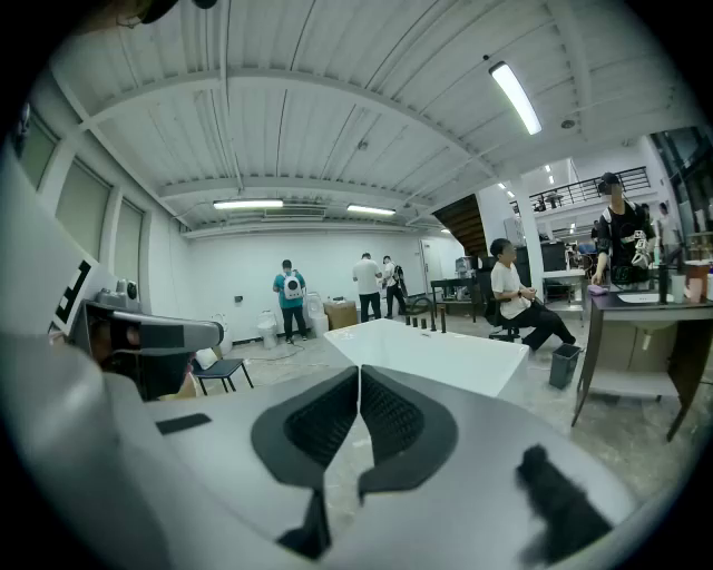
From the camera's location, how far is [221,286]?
3.201 metres

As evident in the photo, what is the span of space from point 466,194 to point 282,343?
5132 mm

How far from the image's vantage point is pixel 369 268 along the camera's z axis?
3230 millimetres

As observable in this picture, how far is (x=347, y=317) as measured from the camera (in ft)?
12.148

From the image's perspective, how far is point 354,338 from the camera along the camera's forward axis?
178.3cm

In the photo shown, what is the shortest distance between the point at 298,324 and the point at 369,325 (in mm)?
2045

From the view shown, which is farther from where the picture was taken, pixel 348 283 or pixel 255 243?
pixel 348 283

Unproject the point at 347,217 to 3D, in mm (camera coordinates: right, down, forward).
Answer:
(-373, -1911, 4648)

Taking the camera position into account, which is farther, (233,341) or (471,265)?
(471,265)

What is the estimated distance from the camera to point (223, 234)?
3184 mm

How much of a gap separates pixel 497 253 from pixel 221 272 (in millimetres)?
4886

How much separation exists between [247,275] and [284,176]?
2358mm

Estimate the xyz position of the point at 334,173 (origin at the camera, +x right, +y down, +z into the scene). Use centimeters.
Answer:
(-42.9, -189.0, 255.3)

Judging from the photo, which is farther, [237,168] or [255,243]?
[255,243]

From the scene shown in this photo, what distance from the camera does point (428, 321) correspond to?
3.654 metres

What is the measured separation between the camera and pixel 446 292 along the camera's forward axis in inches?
156.71

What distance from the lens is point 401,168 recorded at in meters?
2.620

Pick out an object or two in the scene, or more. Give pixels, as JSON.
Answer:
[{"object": "tub", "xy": [429, 353]}]
